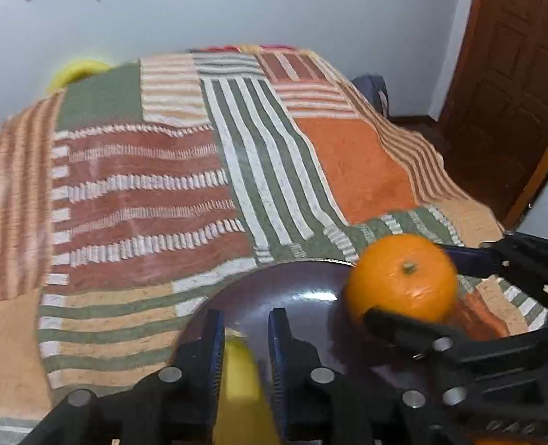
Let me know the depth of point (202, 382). about 7.2 centimetres
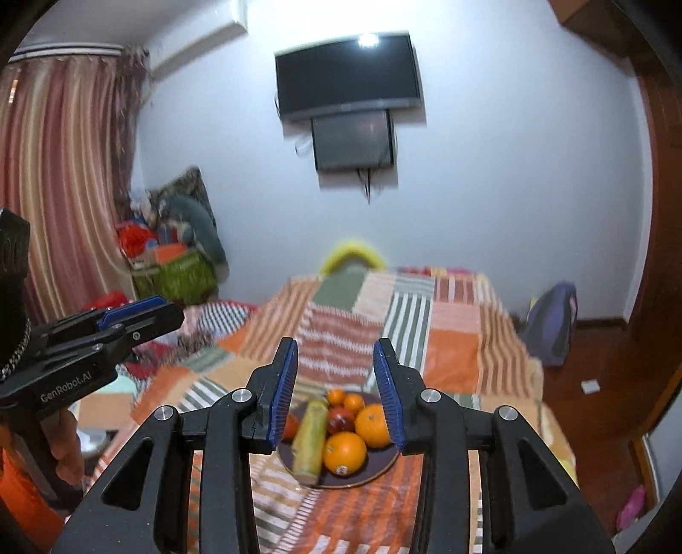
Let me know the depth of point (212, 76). about 119.6 centimetres
